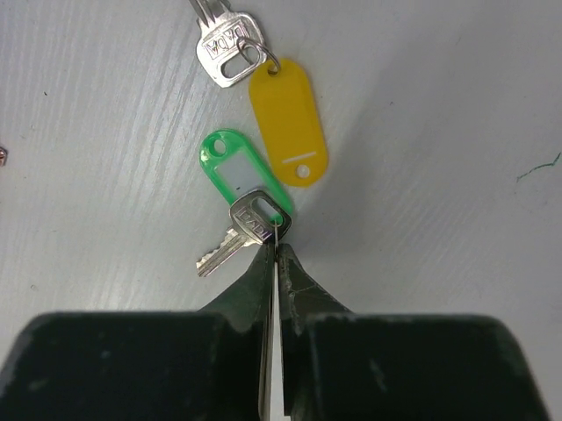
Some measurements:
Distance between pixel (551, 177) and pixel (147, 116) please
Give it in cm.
About 15.9 centimeters apart.
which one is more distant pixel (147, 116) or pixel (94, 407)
pixel (147, 116)
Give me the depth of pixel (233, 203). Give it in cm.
Maybe 14.3 centimeters.
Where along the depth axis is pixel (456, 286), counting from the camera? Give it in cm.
That's 15.1 centimeters.
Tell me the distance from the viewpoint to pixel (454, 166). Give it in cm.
I'd estimate 13.2 centimeters.
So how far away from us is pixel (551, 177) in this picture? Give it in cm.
13.1 centimeters or so.
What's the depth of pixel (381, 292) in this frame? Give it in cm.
15.5 centimeters or so.
